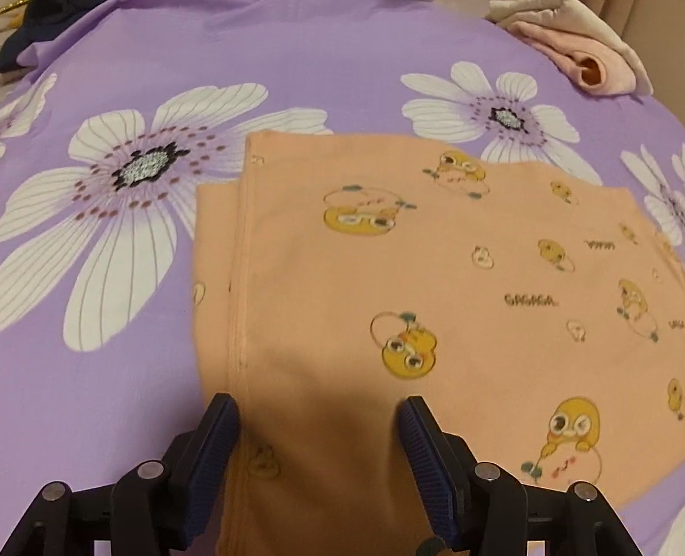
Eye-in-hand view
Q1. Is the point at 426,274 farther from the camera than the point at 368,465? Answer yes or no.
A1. Yes

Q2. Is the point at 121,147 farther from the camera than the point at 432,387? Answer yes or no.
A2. Yes

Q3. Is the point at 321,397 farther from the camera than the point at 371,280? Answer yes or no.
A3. No

